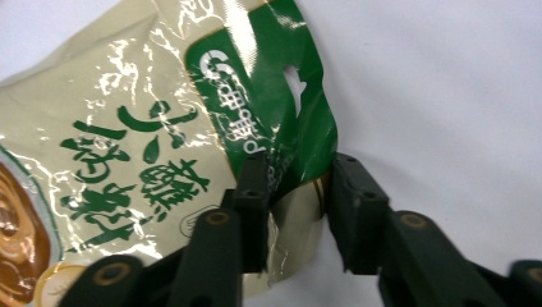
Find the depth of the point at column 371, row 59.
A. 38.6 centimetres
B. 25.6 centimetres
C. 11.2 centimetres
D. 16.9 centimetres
C

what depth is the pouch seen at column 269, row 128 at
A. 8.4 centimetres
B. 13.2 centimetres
A

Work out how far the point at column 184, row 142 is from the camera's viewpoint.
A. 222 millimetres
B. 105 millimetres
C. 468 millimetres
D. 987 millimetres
B

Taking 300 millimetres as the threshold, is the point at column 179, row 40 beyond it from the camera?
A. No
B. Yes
A

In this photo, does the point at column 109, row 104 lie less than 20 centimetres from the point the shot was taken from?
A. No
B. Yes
B

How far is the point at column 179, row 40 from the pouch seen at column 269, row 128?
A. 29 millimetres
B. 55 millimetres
B

